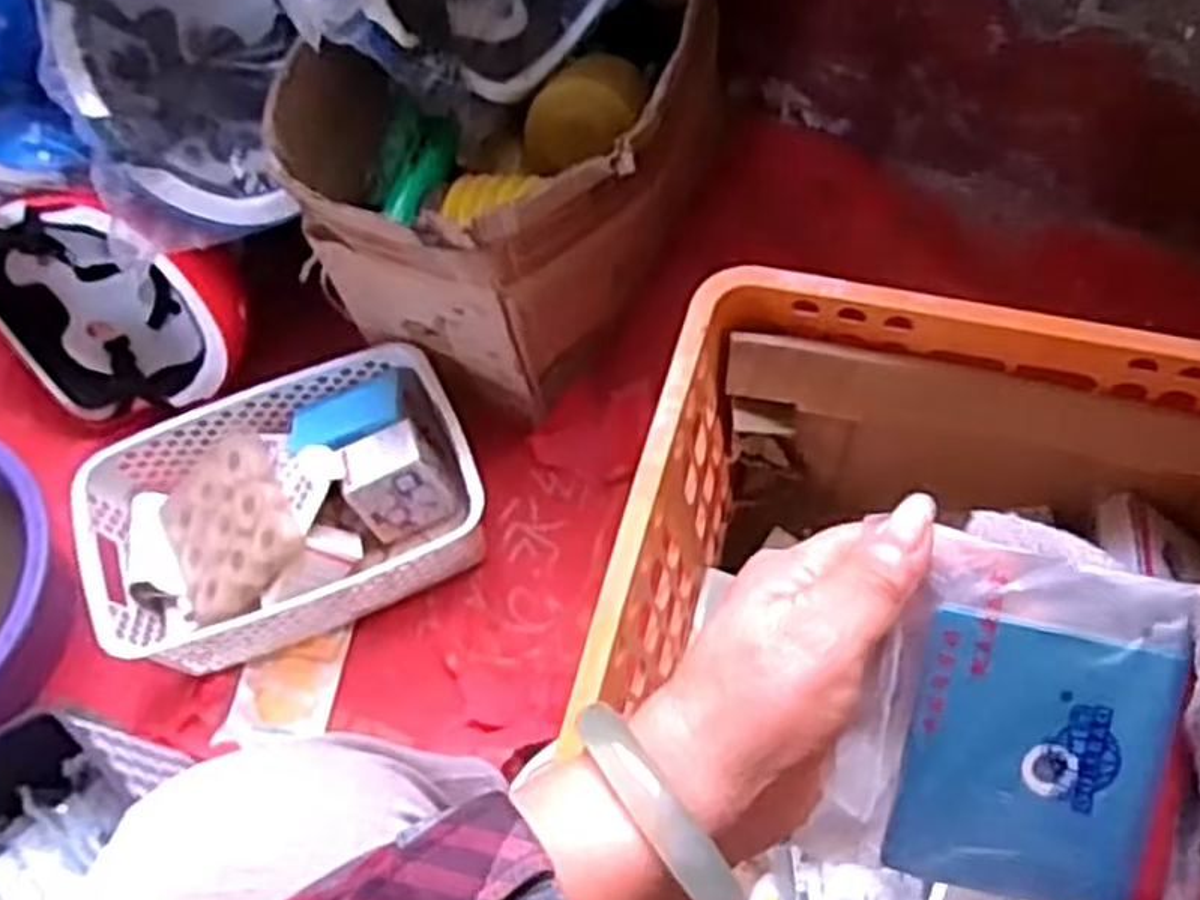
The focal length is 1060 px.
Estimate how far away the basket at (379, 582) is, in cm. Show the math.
Endpoints: (81, 593), (472, 448)
True size ~ 33.6 cm
Size in the image = sqrt((472 - 81)**2 + (593 - 448)**2) = 417 px
Depth = focal length * true size / size in the image = 1060 * 33.6 / 417 = 85.4 cm
